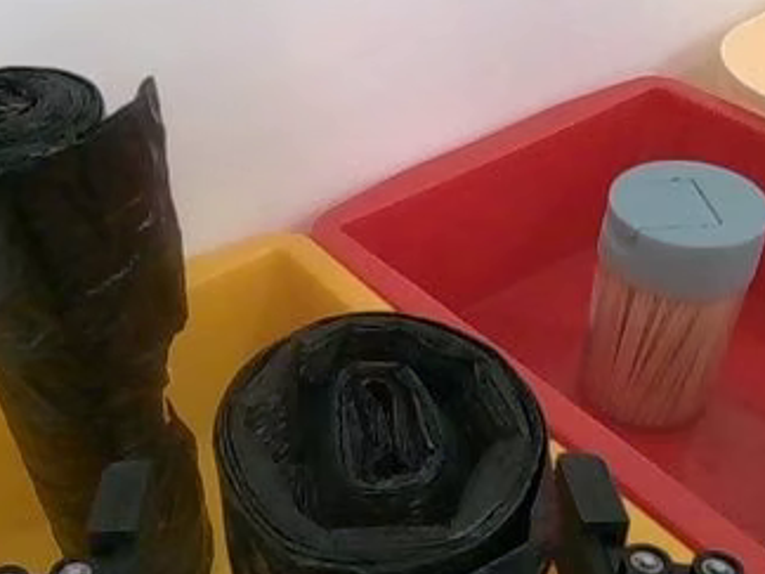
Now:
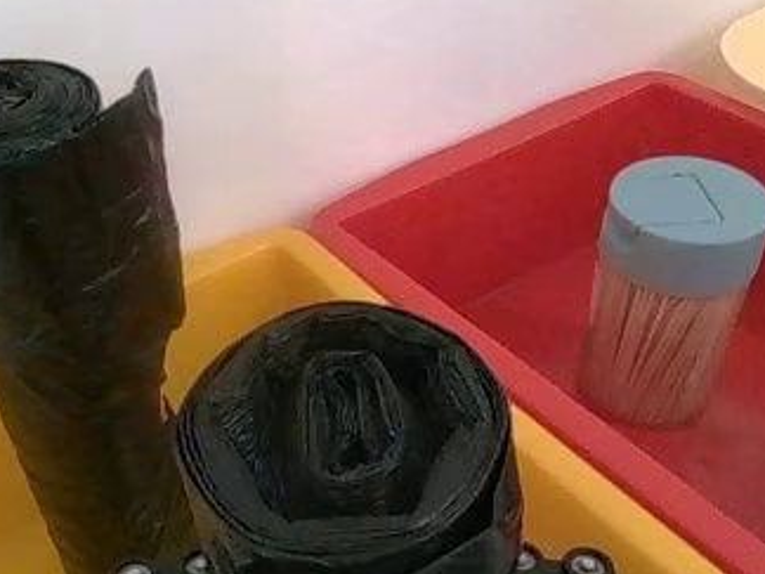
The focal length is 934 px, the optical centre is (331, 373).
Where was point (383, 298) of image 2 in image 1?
[387, 303]
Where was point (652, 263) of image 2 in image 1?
[651, 267]
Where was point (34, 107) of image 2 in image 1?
[39, 114]
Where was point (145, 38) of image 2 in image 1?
[150, 42]
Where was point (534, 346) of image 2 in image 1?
[535, 349]
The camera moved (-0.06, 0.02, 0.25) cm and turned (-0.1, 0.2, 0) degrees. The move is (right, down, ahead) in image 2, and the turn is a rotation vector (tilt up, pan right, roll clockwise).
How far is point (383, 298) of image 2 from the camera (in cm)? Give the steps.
In image 1: (387, 303)
Lens distortion: small
Corrected for the turn = (387, 303) rotated by (0.1, -0.2, 0) degrees = (384, 301)
Parallax in y = 301 − 298 = 3 px, too small to triangulate
Depth by eye ≈ 28.3 cm
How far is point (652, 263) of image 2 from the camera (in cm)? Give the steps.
In image 1: (651, 267)
Lens distortion: small
Corrected for the turn = (651, 267) rotated by (0.1, -0.2, 0) degrees = (647, 265)
Parallax in x = 647 − 652 = -5 px, too small to triangulate
Depth by eye ≈ 28.1 cm
